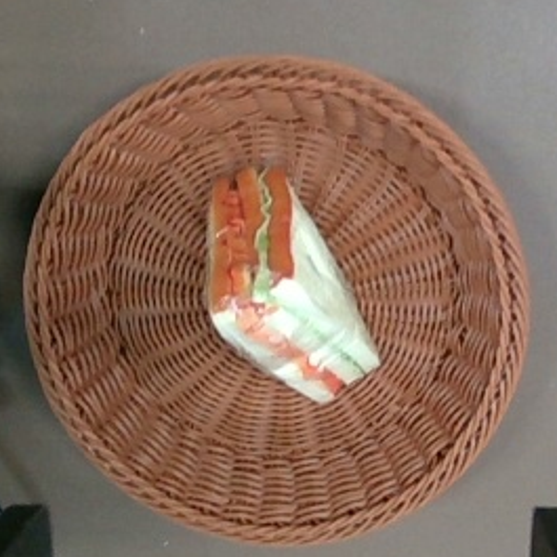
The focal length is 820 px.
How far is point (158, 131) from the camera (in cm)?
46.9
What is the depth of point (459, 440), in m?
0.482
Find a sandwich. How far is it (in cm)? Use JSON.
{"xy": [286, 286], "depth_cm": 39.0}
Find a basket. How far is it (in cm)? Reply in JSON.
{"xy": [110, 370], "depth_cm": 51.6}
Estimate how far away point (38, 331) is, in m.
0.478
